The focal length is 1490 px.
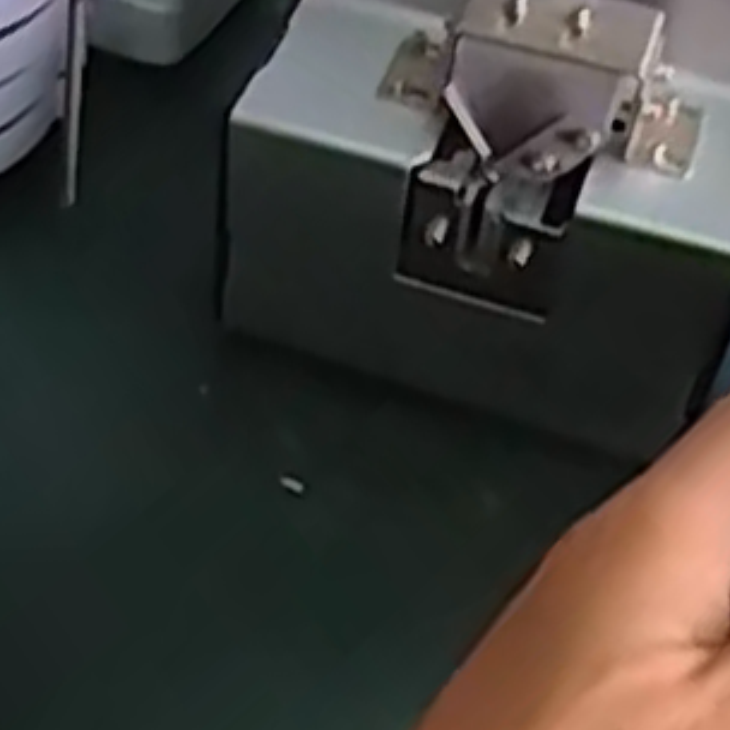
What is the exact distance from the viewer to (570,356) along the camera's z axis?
0.366m

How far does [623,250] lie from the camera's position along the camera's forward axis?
347 mm

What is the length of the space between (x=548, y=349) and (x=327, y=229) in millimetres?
64

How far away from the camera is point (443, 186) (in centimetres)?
35.0

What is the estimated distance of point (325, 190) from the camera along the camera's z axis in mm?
376

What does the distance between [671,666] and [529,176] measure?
6.01 inches

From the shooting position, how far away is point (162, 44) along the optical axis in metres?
0.478

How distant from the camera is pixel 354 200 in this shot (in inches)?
14.94

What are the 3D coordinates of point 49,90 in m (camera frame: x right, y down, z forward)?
(-0.093, -0.081, 0.430)

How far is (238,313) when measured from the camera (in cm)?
39.9

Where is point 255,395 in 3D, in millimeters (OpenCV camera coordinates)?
(-29, 8, 399)

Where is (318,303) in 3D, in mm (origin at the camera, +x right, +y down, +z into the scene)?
(-13, -16, 399)

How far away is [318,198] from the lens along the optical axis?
1.238ft

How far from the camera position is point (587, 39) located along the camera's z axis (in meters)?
0.339
